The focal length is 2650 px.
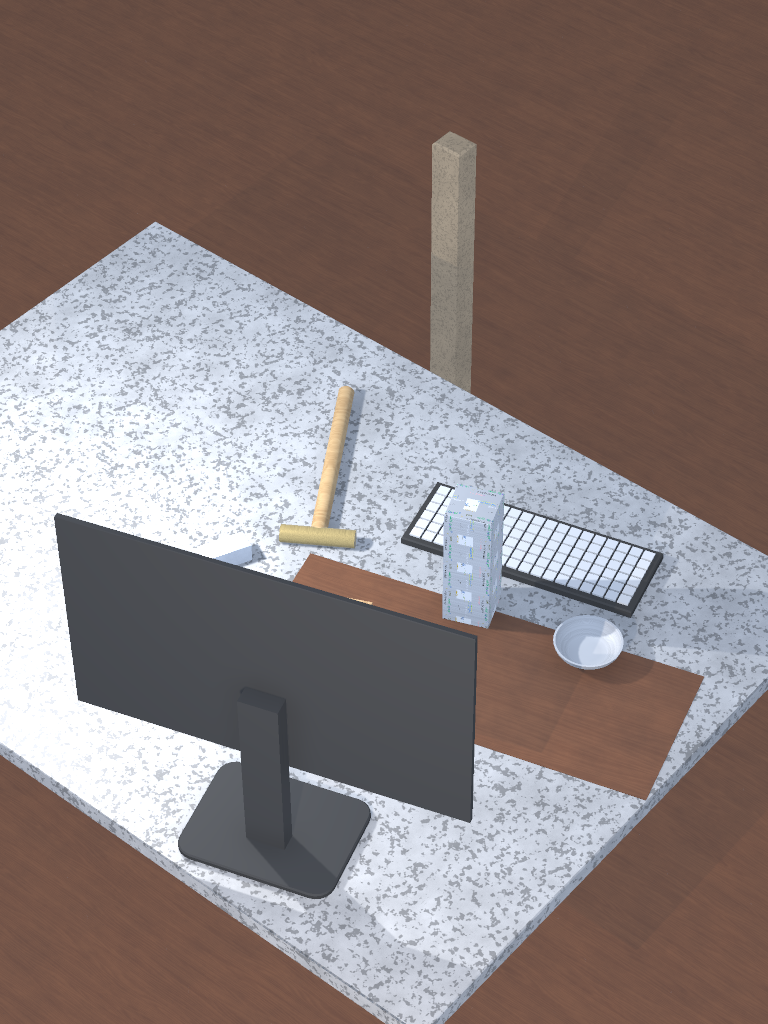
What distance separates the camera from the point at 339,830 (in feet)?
11.376

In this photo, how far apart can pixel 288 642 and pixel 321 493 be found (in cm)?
72.4

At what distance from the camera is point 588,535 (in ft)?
12.603

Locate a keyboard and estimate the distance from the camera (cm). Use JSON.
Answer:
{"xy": [552, 555], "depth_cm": 381.3}

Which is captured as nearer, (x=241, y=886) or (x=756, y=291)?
(x=241, y=886)

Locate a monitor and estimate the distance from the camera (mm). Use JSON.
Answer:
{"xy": [272, 697], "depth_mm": 3274}

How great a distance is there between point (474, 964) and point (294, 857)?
0.282 meters

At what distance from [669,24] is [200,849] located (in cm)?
342.0

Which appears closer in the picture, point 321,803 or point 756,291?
point 321,803

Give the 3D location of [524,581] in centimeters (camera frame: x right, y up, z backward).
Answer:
(20.1, -10.0, -379.2)

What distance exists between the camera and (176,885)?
4.512 metres

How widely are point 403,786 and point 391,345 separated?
2306 mm

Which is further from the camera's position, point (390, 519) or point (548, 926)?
point (548, 926)

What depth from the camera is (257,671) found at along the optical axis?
3258 millimetres

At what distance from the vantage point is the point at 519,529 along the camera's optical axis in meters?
3.853

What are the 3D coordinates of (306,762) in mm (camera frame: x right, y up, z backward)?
(-98, -317, -3345)

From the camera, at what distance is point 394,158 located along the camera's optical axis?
5955 millimetres

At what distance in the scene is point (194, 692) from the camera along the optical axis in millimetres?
3337

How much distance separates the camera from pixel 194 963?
173.12 inches
